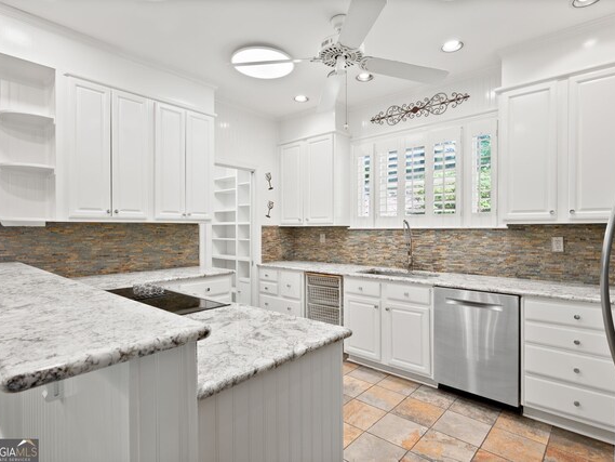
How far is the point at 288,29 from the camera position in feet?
8.27

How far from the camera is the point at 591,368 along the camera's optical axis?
2180 millimetres

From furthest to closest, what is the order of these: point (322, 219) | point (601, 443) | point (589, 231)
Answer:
point (322, 219), point (589, 231), point (601, 443)

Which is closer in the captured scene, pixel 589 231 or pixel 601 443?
pixel 601 443

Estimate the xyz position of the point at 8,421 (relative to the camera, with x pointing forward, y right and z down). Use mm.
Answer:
(1876, -1583, 1008)

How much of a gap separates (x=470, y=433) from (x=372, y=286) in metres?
1.39

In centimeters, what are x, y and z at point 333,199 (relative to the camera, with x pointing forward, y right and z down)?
(406, 31, -37)

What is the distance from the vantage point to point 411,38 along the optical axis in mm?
2632

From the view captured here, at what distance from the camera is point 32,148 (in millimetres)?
2679

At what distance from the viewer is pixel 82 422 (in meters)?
0.88

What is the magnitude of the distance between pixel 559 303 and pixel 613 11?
6.53ft

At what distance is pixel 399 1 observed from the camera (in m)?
2.21

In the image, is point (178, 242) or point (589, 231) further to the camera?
point (178, 242)

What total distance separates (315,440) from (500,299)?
73.9 inches

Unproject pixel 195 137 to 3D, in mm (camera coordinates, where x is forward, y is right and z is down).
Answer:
(3456, -1106, -919)

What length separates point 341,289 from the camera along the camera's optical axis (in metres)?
3.60

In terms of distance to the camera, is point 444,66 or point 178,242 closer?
point 444,66

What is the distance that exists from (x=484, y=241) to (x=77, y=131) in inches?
140

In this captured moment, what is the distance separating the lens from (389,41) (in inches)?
106

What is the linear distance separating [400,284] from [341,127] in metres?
2.05

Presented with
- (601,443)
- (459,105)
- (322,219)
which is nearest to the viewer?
(601,443)

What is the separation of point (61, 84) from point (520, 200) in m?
3.63

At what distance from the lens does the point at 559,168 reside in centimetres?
256
